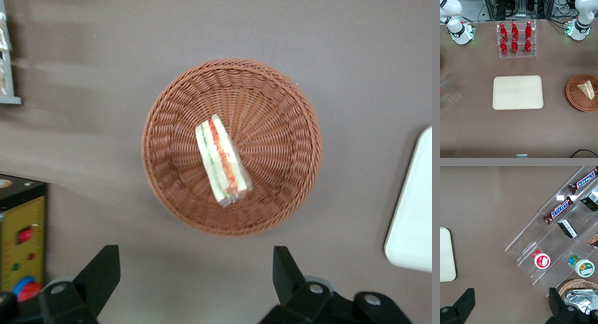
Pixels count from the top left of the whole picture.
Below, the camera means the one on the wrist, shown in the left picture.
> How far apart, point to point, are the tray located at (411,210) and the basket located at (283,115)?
11.6 inches
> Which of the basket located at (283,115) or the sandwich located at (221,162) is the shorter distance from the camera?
the sandwich
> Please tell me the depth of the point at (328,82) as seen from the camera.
17.6 inches
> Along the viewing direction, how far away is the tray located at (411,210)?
18.7 inches
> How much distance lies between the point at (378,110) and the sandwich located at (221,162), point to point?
11.5 inches
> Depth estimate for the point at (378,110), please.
17.7 inches
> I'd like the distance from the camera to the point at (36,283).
20.6 inches
